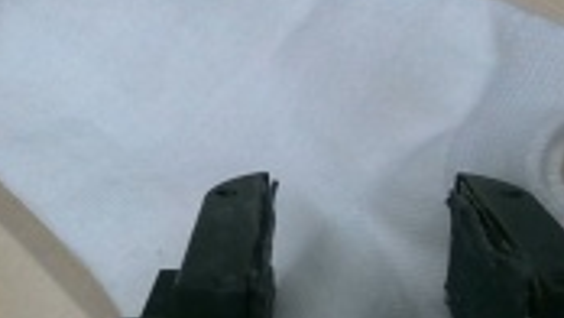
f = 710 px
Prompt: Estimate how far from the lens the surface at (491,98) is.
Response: about 106 millimetres

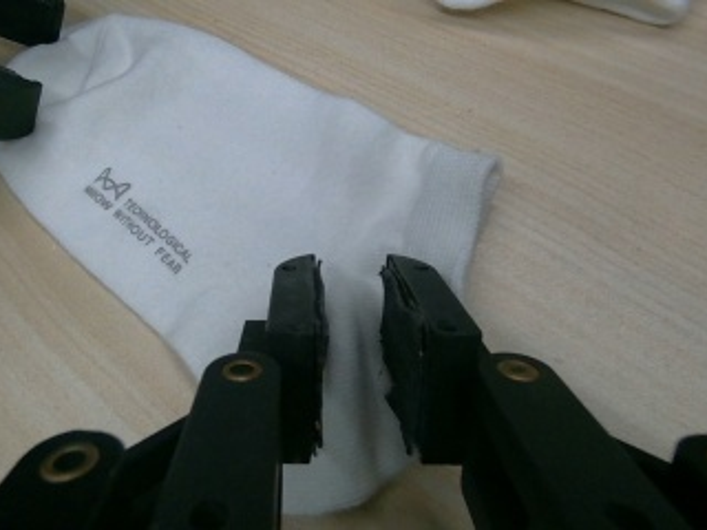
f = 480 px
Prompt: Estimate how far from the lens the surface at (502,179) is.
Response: about 127 millimetres

